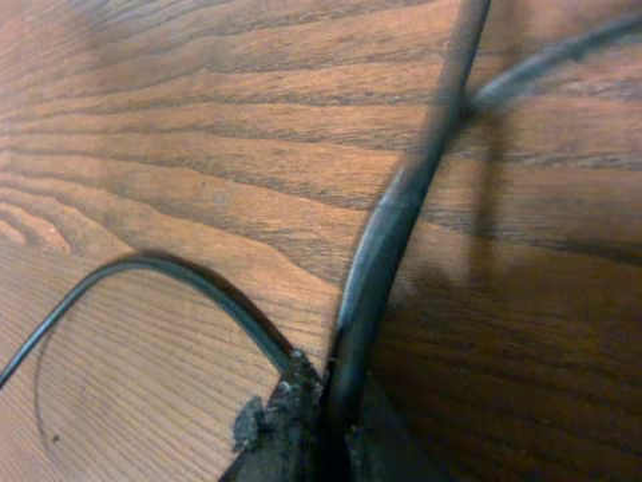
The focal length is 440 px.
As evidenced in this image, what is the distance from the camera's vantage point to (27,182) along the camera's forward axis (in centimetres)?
24.1

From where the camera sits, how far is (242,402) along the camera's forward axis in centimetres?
12.2

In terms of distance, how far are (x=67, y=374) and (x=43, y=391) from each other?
29mm

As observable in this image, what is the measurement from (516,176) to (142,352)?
13.6 cm

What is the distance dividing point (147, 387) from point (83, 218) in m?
0.086

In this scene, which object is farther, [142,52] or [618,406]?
[142,52]

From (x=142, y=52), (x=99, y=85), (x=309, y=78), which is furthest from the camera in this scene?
(x=99, y=85)

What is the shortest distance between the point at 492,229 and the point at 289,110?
0.064 meters

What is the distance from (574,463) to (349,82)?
91 millimetres

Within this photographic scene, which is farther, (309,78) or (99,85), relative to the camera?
(99,85)

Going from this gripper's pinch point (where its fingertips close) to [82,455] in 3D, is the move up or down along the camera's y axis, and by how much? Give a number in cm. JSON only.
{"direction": "down", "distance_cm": 5.5}

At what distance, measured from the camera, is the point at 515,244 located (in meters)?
0.080

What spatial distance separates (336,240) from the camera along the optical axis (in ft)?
0.347

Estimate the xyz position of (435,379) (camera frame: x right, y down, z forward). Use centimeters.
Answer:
(2.3, 2.8, 8.8)

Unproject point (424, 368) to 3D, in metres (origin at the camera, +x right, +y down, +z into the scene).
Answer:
(0.021, 0.026, 0.089)

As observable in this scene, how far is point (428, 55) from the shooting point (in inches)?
3.70

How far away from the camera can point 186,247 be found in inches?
5.63

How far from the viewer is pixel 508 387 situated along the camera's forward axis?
0.260 feet

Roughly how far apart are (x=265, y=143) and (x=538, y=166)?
7.2 cm

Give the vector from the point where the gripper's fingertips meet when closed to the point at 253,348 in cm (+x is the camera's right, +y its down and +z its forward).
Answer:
(-1.8, -0.4, 2.6)

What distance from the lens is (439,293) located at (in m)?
0.089

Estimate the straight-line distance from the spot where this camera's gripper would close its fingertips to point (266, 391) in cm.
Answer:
2.6

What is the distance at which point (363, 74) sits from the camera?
0.342 feet

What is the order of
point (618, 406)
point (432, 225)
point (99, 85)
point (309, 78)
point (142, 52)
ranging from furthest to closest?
point (99, 85)
point (142, 52)
point (309, 78)
point (432, 225)
point (618, 406)

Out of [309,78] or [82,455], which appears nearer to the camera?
[309,78]

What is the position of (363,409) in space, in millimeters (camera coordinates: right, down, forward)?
(7, 29, 74)

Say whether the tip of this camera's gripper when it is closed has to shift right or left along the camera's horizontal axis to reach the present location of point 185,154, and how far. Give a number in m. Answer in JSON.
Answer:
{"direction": "left", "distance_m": 0.045}
